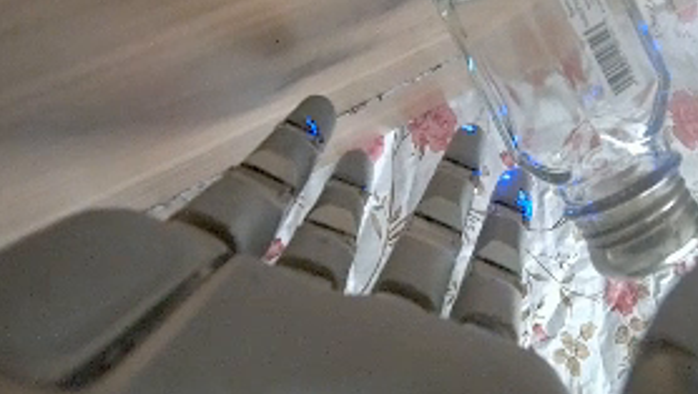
Q1. Estimate depth: the spot @ x=558, y=46. Use centimeters.
A1. 13.6 cm

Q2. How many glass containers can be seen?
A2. There is one glass container.

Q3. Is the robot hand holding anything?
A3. No, the grey hand is open and isn't gripping anything.

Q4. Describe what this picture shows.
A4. A grey robotic hand with blue glints on some fingertips reaches over a white floral-patterned covering beside a wooden surface, near a clear glass container with a metallic-looking threaded end and a barcode label.

